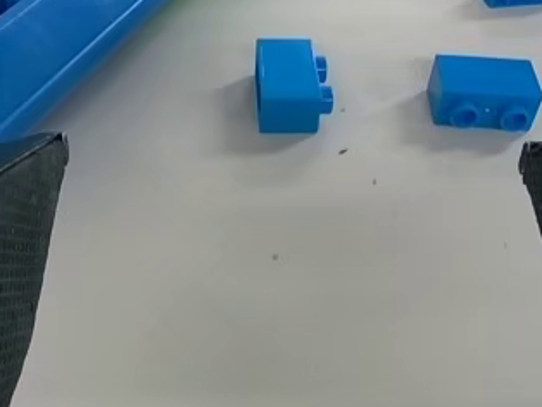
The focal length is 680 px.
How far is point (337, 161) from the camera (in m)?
0.209
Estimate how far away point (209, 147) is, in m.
0.212
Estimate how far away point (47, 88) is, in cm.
18.2
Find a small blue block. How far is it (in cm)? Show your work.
Pixel: (292, 93)
Opposite edges: (256, 85), (325, 85)
Apparent span = 325 - 256 = 69 px
True span ≈ 2.1 cm
Distance from the camera = focal length × true span / apparent span = 680 × 2.1 / 69 = 20.7 cm
